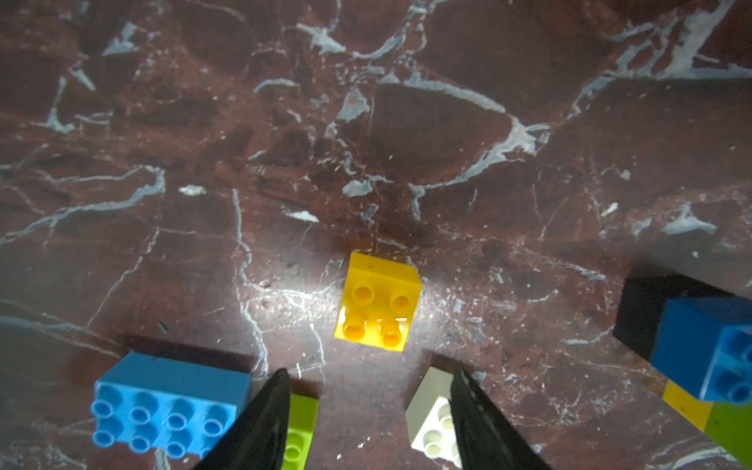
Listing the orange-yellow brick at (382, 284) and the small blue brick at (170, 405) by position from left to right, someone accidentally reversed the order. Which ended up first, the small blue brick at (170, 405) or the orange-yellow brick at (382, 284)?
(a) the orange-yellow brick
(b) the small blue brick
-> (a)
Horizontally speaking, is the small blue brick at (170, 405) between the orange-yellow brick at (382, 284) and the right edge of the image?
(a) no
(b) yes
-> (a)
After rotating the image 180 degrees, would the small blue brick at (170, 405) be shown lower than the orange-yellow brick at (382, 284)?
(a) yes
(b) no
-> (b)
